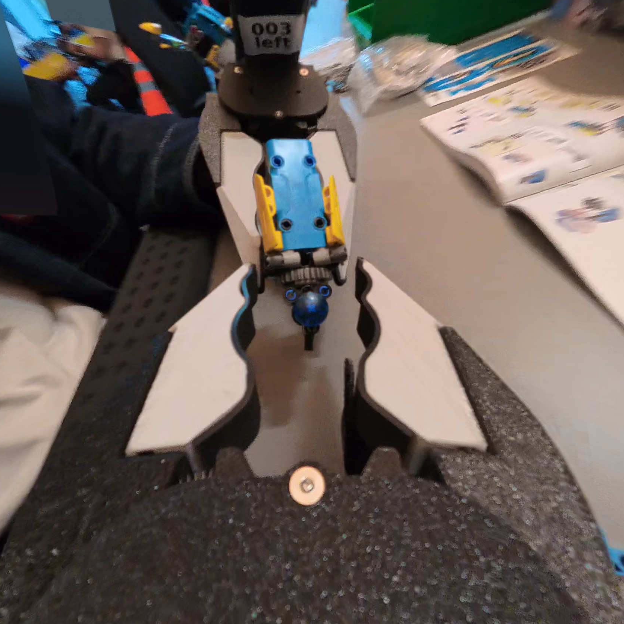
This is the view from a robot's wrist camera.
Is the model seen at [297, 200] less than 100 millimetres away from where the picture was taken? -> No.
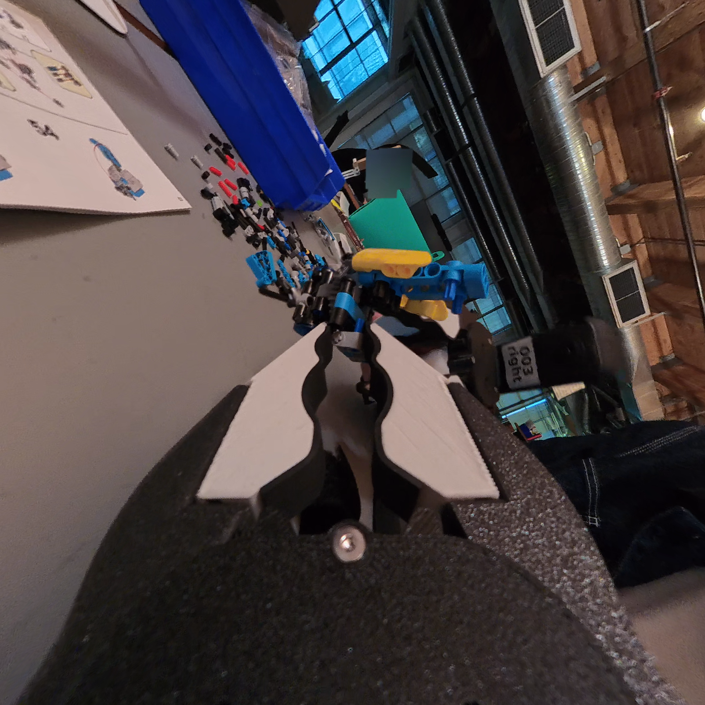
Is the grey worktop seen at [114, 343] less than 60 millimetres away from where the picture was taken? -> No.
